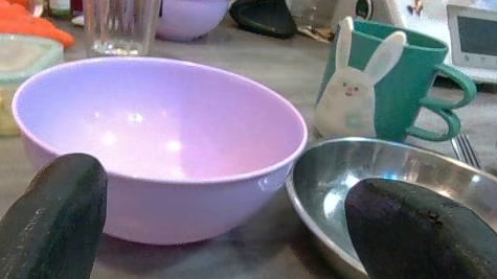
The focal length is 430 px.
Q: If the robot turned its wrist camera as little as possible so that the large lilac plastic bowl at (164, 143) ended up dead centre, would it turn right or left?
A: left
Q: If the gripper is at the image centre, which way, left or right, must it move in the image to reach the round steel dish at (326, 184)?
A: right
Q: To shove the large lilac plastic bowl at (164, 143) toward the middle of the image, which side of it do you press on, right or left?
A: left
